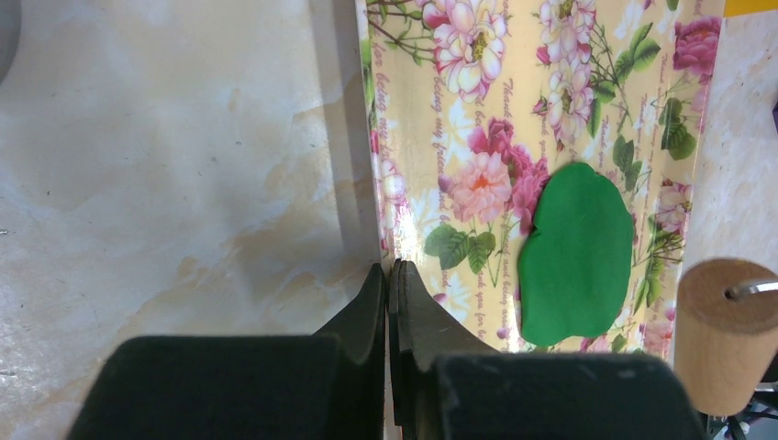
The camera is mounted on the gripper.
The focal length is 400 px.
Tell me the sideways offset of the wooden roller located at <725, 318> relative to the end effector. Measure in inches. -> Around 4.5 inches to the right.
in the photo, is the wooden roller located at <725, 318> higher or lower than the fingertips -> The wooden roller located at <725, 318> is lower in the photo.
